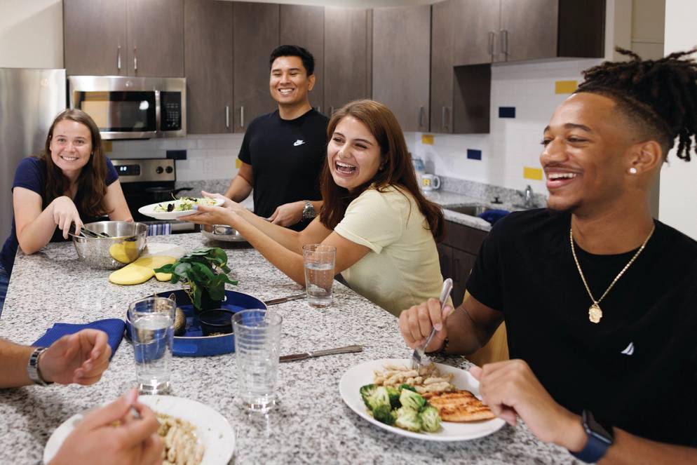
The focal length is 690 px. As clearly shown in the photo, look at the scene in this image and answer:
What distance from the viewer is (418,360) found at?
146cm

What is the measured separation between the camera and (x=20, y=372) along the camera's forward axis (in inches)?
51.5

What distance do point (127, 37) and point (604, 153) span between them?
386 cm

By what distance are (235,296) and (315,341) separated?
1.21 feet

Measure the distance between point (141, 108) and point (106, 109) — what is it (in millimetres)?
219

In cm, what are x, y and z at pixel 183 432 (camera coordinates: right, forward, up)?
(-27, 112, -32)

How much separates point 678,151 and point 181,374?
3.75 feet

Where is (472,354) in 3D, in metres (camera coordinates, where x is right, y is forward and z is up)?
(0.33, 1.85, -0.33)

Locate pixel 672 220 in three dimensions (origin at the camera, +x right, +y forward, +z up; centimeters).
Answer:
(115, 243, 4)

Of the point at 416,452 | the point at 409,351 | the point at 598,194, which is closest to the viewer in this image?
the point at 416,452

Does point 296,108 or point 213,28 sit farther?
point 213,28

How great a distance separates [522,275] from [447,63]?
10.8 feet

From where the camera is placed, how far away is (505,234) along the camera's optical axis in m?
1.65

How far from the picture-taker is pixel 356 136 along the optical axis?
89.8 inches

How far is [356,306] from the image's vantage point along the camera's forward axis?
197 cm

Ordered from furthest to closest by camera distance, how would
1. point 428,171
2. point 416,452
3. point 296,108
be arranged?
point 428,171, point 296,108, point 416,452

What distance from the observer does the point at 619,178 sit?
52.8 inches

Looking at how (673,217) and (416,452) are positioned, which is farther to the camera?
(673,217)

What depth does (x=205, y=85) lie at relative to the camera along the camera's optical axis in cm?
471

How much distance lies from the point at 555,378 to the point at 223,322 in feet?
2.55

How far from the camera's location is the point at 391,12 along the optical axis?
4.95 meters

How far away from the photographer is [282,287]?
216 cm

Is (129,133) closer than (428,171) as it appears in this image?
Yes
